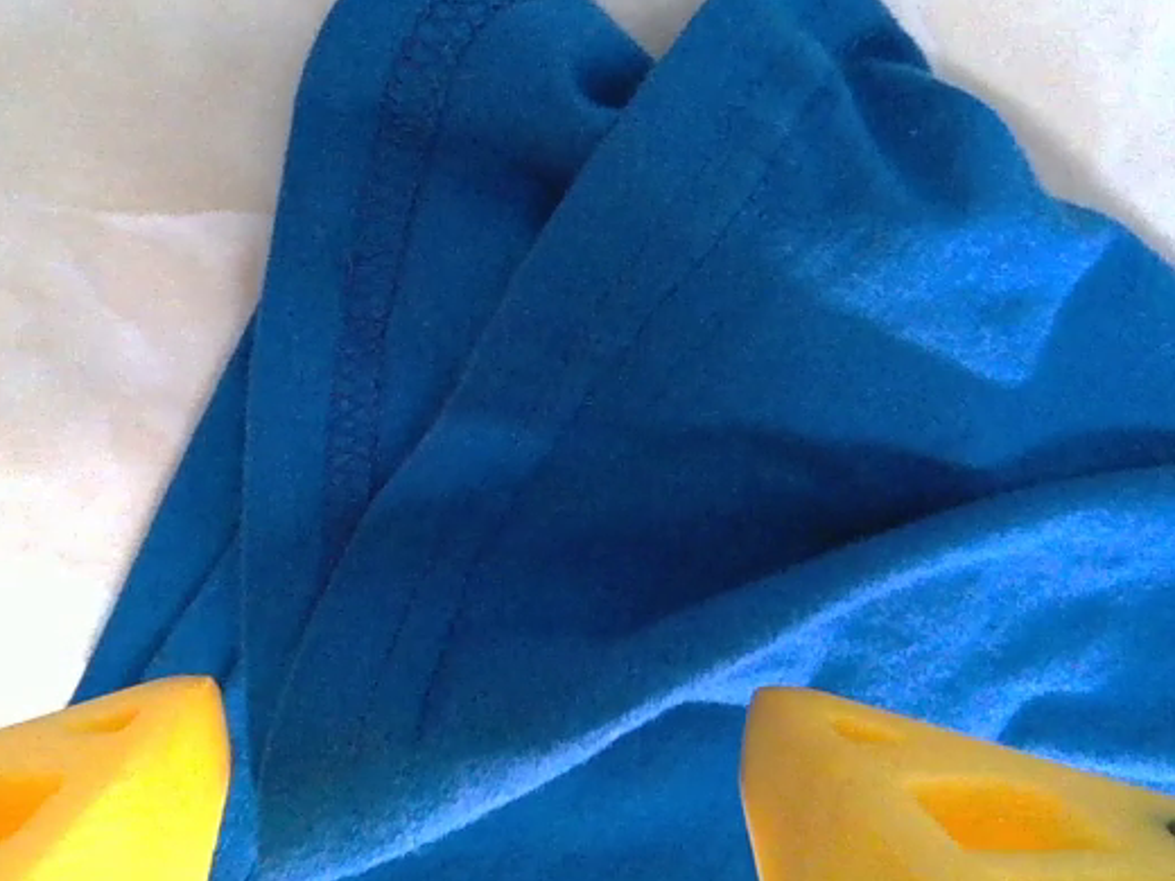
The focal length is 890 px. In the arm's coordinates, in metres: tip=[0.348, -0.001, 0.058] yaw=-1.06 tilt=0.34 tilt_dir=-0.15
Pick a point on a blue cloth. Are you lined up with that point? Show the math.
Blue cloth: at (685, 380)
Where the gripper would land: (446, 632)
Error right in the image ≈ 0.033 m
Error up in the image ≈ 0.032 m
Image right, in the arm's axes = (cos(yaw), sin(yaw)) = (cos(-1.06), sin(-1.06)) = (0.489, -0.872)
Image up, in the arm's axes = (-sin(yaw), cos(yaw)) = (0.872, 0.489)
Move = error right × image right + error up × image up = 0.033 × (0.489, -0.872) + 0.032 × (0.872, 0.489) = (0.044, -0.013) m
Target = tip + move = (0.348, -0.001) + (0.044, -0.013) = (0.392, -0.014) m
Length of the move = √(0.044² + (-0.013)²) = 0.046 m
Lined up (within 0.02 m)? 0.046 ≥ 0.02, so no
